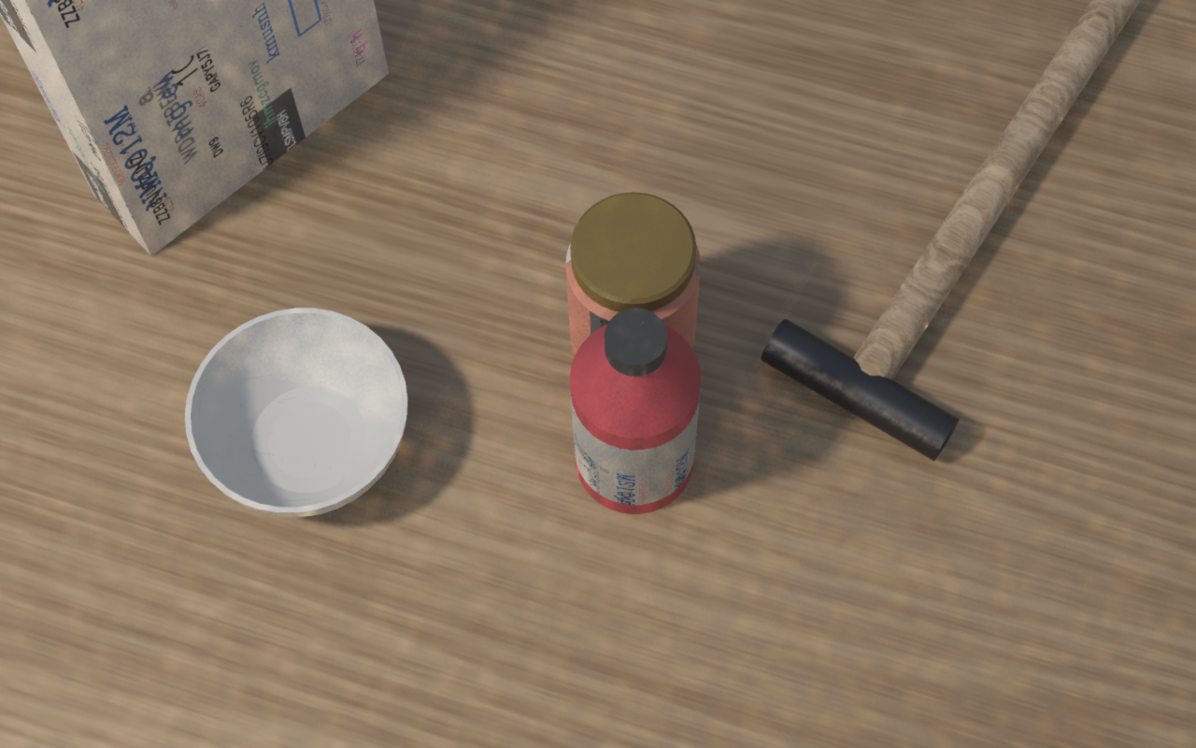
How far off is the jar at (632,266) from whoever took this picture (meters)? Reply in plain English. -> Close to 0.949 m.
How far off is the spot at pixel (221,380) from whoever took this picture (meters)? Reply in plain English. -> Close to 1.022 m.
How far off is the bottle at (634,412) from whoever took this picture (meters)? Reply in plain English. -> Close to 0.912 m.
How far off is the bowl at (296,411) from whoever took this picture (meters)? Reply in plain English. -> Close to 1.043 m.
